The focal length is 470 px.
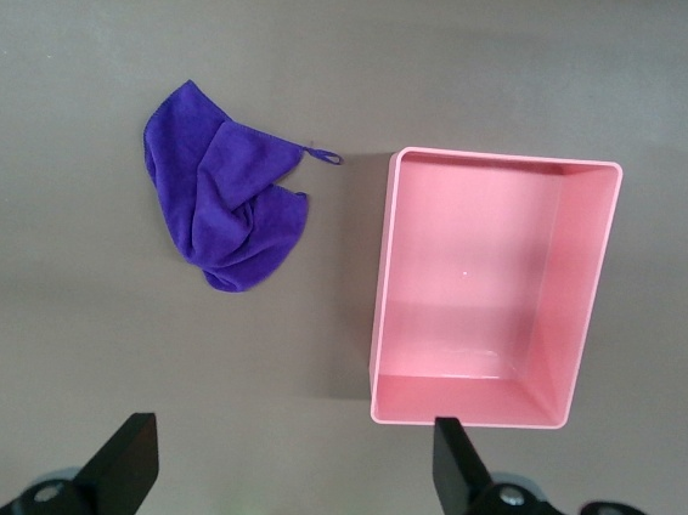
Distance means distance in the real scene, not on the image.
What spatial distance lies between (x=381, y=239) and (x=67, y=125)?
400 millimetres

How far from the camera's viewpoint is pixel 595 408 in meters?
0.687

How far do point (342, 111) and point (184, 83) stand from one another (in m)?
0.186

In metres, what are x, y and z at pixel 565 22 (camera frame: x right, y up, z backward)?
(0.257, 0.273, -0.546)

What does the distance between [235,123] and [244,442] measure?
43.9 cm

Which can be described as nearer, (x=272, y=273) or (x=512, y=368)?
(x=272, y=273)

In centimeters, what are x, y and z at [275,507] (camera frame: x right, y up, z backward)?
(-10.3, -37.4, -70.0)

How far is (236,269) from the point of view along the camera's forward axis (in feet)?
1.896

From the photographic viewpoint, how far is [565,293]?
57.6 cm

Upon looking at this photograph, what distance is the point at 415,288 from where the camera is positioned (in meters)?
0.617

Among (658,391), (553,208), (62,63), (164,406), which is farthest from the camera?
(658,391)

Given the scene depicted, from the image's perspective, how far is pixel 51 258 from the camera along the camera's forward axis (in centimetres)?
57.9

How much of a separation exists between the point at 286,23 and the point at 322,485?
0.626m

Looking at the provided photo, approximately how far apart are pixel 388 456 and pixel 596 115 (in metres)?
0.534

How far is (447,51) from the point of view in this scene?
546 millimetres

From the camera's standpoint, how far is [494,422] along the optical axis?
571mm

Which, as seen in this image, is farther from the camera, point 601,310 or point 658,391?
point 658,391

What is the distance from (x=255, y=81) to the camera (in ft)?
1.779

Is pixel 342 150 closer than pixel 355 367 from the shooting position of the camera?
Yes

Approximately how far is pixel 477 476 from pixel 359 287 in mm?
499

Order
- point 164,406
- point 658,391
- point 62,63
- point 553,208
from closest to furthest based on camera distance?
point 62,63, point 553,208, point 164,406, point 658,391

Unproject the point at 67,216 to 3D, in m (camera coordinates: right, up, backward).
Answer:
(-0.342, 0.050, -0.568)

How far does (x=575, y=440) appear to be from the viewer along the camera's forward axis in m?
0.700
